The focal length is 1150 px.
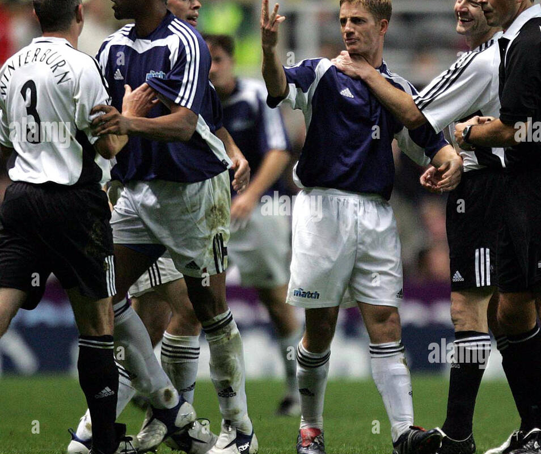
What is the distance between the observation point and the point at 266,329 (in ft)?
39.0

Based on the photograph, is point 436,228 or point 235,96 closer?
point 235,96

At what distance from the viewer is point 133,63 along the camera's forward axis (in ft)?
17.9

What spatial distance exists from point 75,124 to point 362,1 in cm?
158

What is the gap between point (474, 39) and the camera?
6.13 m

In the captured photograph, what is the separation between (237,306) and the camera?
11.9 metres

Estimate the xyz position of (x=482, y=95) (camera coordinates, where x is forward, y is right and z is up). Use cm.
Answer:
(584, 109, 67)

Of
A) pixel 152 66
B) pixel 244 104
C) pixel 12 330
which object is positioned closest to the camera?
pixel 152 66

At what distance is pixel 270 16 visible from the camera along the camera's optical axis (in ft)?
17.3

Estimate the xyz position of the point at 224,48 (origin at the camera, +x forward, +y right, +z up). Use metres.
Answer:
(8.03, -0.32, 1.25)

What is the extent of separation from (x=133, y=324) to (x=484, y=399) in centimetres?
456

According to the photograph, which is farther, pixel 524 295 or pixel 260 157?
pixel 260 157

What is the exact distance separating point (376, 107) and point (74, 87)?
5.12 ft

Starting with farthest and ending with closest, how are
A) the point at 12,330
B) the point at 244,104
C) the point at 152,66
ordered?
the point at 12,330
the point at 244,104
the point at 152,66

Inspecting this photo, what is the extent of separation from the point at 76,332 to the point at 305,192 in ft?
21.2

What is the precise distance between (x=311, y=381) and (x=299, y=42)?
9082mm

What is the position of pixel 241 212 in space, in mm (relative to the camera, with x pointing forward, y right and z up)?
(8225, -209, 106)

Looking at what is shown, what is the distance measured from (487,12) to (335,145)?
1011 mm

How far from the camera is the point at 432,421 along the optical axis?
25.3ft

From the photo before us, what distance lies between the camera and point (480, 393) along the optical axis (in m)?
9.98

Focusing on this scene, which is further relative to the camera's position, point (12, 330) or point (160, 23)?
point (12, 330)

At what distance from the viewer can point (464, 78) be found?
5.74m

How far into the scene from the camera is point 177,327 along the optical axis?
20.6ft
